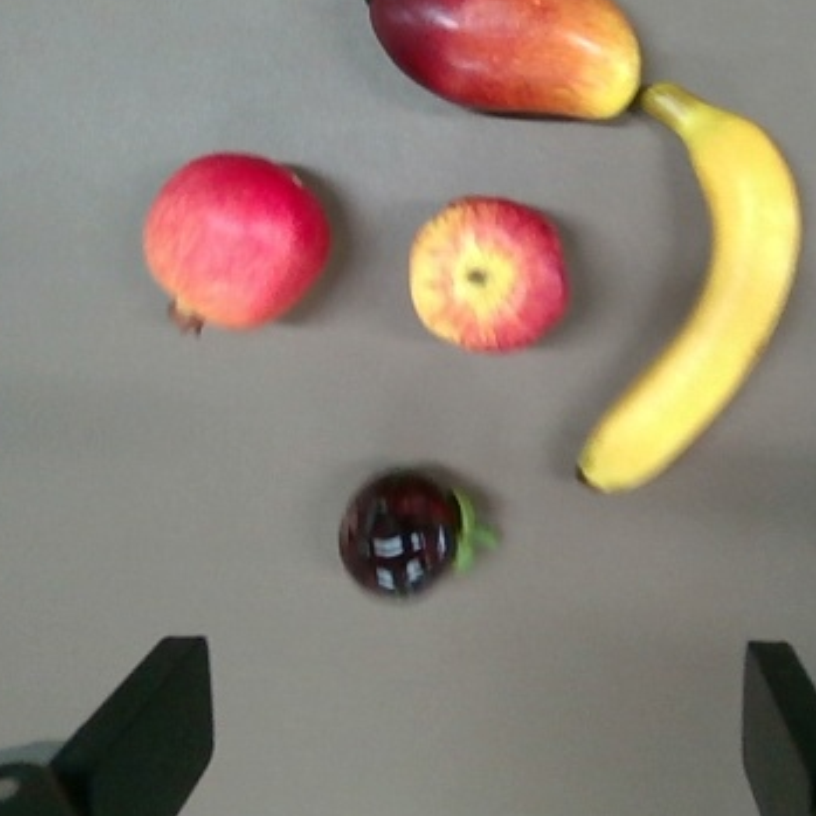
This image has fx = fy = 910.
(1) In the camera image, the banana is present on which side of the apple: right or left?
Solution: right
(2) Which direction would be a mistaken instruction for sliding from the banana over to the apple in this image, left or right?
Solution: right
